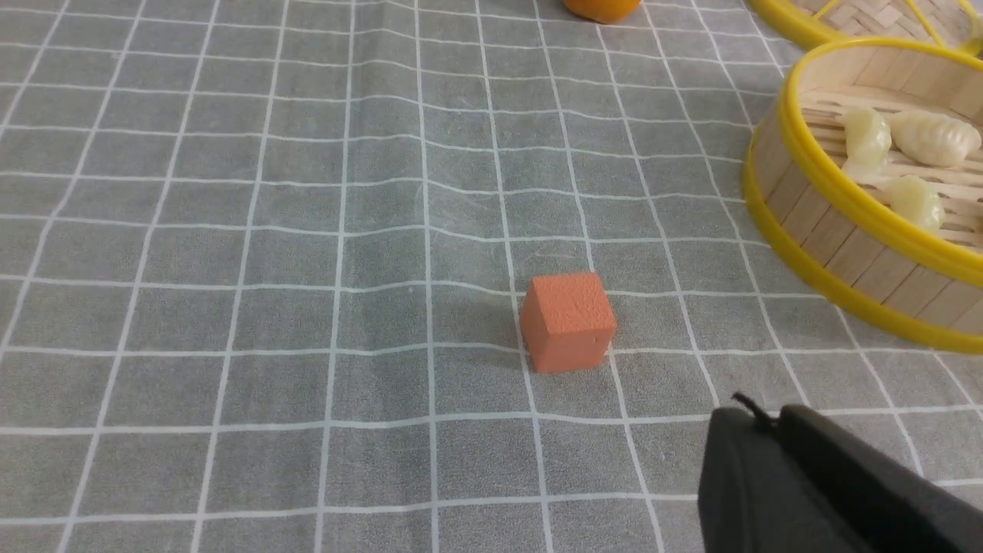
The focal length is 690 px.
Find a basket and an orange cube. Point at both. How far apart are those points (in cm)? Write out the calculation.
Basket: at (899, 273), depth ~ 37.3 cm
Orange cube: at (568, 325), depth ~ 32.6 cm
Difference in the image plane ~ 18.3 cm
Depth difference = 37.3 - 32.6 = 4.7 cm
Straight-line distance = sqrt(difference in the image plane**2 + depth difference**2) = sqrt(18.3**2 + 4.7**2) = 18.9 cm
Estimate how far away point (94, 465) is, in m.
0.290
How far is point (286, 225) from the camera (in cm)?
38.4
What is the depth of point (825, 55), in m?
0.462
